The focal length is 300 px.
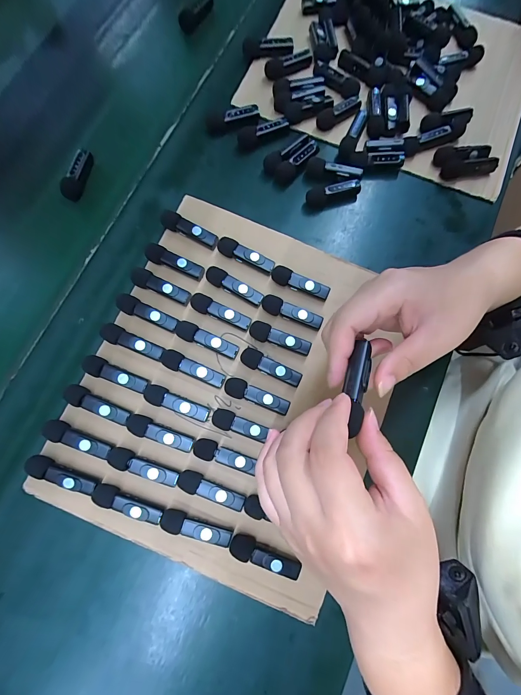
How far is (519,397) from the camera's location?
22.1 cm

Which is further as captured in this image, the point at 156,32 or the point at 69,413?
the point at 156,32

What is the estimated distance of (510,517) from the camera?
187mm

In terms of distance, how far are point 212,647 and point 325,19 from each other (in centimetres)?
72.0

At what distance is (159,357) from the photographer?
1.012 feet

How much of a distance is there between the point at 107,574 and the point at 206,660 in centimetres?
11.6

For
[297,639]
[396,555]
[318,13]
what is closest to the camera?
[396,555]

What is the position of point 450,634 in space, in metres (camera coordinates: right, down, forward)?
(0.129, 0.195, 0.187)

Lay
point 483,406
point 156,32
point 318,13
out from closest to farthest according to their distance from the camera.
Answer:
point 483,406
point 318,13
point 156,32

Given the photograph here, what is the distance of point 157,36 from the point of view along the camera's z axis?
47.1 cm

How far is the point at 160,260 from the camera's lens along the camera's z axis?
335 mm

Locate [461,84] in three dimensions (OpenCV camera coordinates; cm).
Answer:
(25.6, -33.1, 40.1)

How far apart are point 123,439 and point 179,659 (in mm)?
199

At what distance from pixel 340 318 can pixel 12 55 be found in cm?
80.3

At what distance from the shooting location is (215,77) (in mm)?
427

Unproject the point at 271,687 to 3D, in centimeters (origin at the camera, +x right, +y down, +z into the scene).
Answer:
(1.0, 29.9, 24.4)

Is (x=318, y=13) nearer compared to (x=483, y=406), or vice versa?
(x=483, y=406)

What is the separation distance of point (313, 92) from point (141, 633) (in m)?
0.60

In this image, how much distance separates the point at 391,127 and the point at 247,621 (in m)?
0.55

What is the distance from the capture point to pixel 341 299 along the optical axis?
340 millimetres

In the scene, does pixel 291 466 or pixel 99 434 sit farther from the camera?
pixel 99 434

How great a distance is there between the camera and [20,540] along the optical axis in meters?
0.28

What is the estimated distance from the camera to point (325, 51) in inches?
16.11
